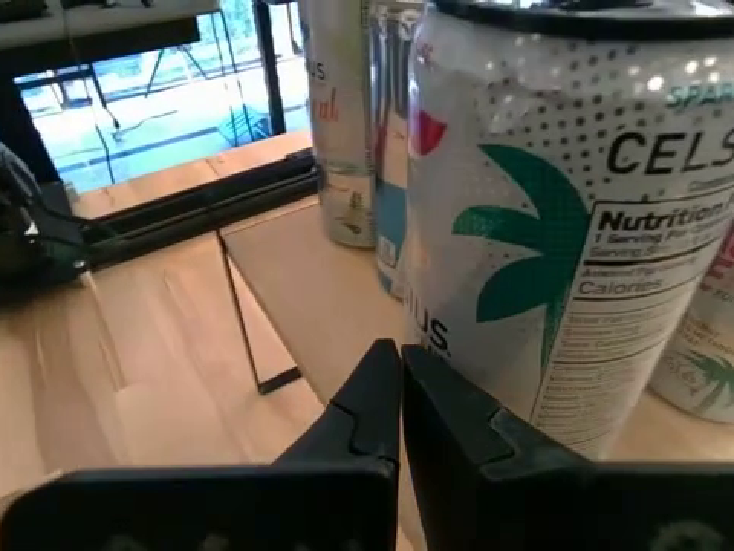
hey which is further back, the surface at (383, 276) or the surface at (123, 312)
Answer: the surface at (123, 312)
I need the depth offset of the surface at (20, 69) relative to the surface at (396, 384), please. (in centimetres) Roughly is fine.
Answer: about 65 cm
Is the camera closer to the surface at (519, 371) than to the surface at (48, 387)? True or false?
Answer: true
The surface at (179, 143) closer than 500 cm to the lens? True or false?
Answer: true
